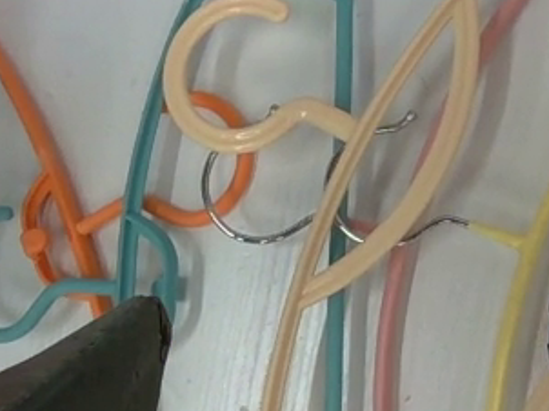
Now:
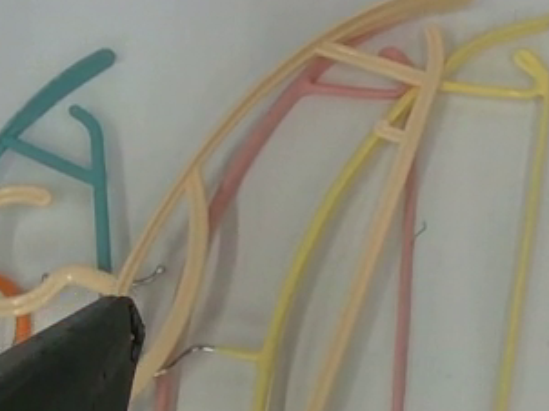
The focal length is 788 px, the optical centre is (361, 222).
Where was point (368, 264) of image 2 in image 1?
out of view
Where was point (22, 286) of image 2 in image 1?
[248, 117]
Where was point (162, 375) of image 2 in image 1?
[399, 247]
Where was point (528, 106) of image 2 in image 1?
out of view
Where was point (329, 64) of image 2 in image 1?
out of view
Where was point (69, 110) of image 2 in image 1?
out of view
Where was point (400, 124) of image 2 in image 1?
out of view
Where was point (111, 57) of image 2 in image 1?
out of view
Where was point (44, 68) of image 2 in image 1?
out of view
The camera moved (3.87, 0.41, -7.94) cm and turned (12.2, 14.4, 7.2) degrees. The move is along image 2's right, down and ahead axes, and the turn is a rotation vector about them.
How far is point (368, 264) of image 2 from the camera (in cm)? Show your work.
Same point in image 1: out of view, so can't triangulate
Estimated depth ≈ 38.0 cm
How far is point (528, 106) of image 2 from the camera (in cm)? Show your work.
Same point in image 1: out of view, so can't triangulate
Estimated depth ≈ 41.8 cm
